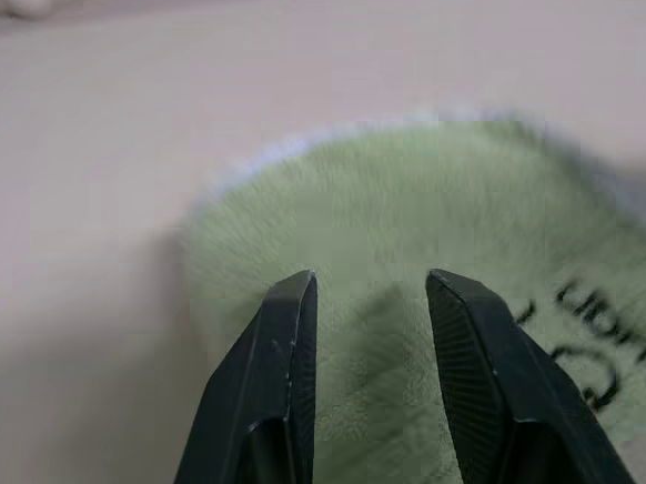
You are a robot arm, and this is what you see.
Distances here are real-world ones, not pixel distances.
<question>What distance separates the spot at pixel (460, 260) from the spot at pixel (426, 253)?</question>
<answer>Approximately 1.0 centimeters.</answer>
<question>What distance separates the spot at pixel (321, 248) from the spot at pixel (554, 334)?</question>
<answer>Approximately 6.7 centimeters.</answer>
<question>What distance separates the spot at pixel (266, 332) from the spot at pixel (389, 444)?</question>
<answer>Approximately 4.0 centimeters.</answer>
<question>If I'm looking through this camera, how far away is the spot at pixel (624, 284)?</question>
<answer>Approximately 11.9 centimeters.</answer>
